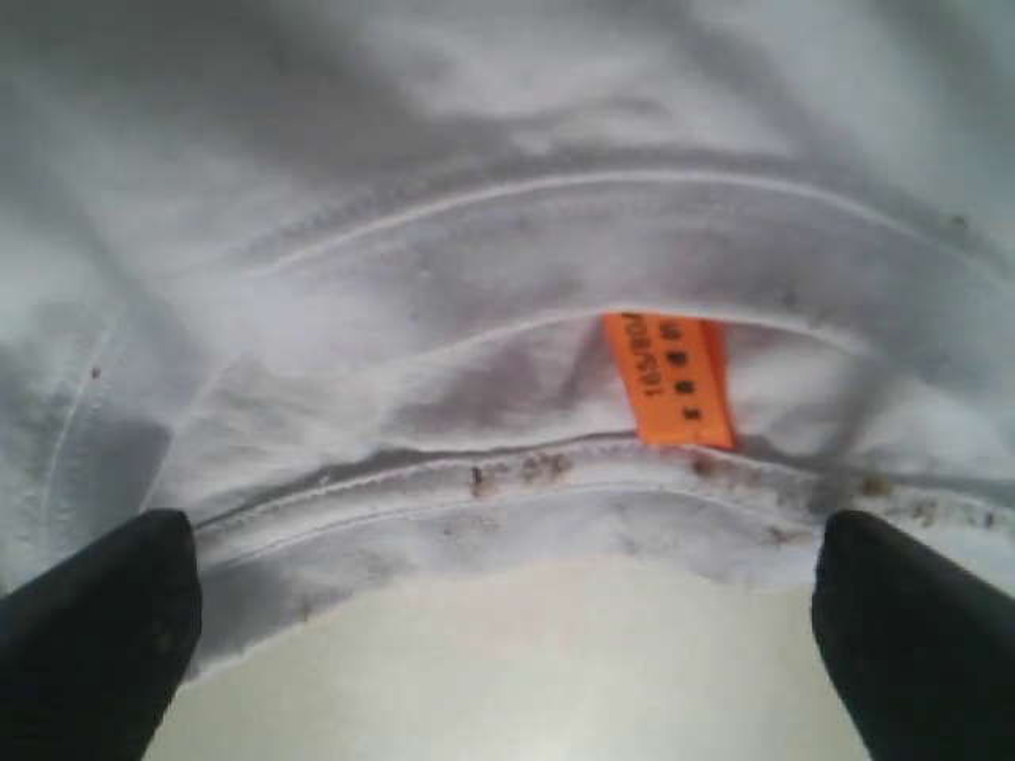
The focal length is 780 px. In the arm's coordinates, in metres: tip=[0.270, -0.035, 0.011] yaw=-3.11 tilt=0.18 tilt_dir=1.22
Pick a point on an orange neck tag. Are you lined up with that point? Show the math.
Orange neck tag: pixel (670, 379)
Where the gripper would land: (520, 489)
Gap right in the picture ≈ 0.022 m
Gap up in the picture ≈ 0.026 m
Picture right, in the arm's axes = (cos(yaw), sin(yaw)) = (cos(-3.11), sin(-3.11)) = (-1.000, -0.032)
Picture up, in the arm's axes = (-sin(yaw), cos(yaw)) = (0.032, -1.000)
Move = gap right * picture right + gap up * picture up = 0.022 * (-1.000, -0.032) + 0.026 * (0.032, -1.000) = (-0.021, -0.027) m
New position = tip + move = (0.270, -0.035) + (-0.021, -0.027) = (0.249, -0.062) m
Length of the move = sqrt((-0.021)^2 + (-0.027)^2) = 0.034 m
Lined up (within 0.02 m)? 0.034 >= 0.02, so no
